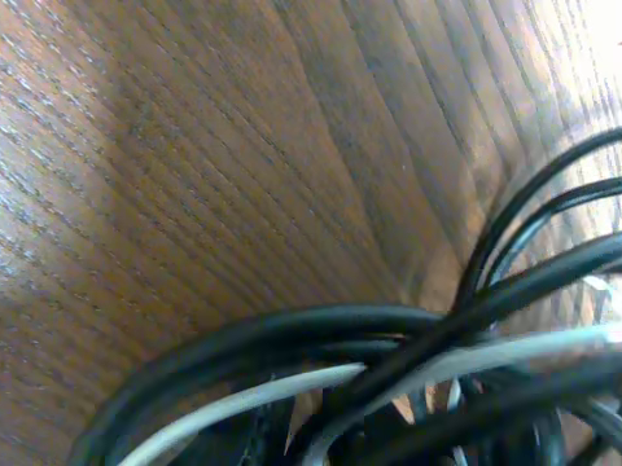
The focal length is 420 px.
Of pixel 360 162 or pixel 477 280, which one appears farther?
pixel 477 280

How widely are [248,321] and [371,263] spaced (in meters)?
0.035

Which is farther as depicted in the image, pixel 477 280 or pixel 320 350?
pixel 477 280

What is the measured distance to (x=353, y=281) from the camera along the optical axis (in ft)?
0.348

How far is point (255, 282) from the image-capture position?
0.092m

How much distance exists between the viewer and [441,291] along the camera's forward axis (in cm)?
12.4

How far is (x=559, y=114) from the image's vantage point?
138 mm

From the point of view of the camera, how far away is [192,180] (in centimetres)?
8.1

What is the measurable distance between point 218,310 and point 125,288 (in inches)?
0.77

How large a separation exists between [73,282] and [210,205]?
28mm

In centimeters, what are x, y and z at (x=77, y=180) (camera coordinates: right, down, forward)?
(-4.0, -0.9, 7.1)

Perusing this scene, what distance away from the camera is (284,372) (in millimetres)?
96

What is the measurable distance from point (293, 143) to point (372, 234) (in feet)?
0.105

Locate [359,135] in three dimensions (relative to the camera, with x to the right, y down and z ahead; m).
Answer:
(0.011, -0.023, 0.099)

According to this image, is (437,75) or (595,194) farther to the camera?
(595,194)

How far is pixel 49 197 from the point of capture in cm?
7.0

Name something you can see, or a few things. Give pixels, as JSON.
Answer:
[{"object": "white cord", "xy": [264, 390]}]

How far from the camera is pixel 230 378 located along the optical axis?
90 millimetres
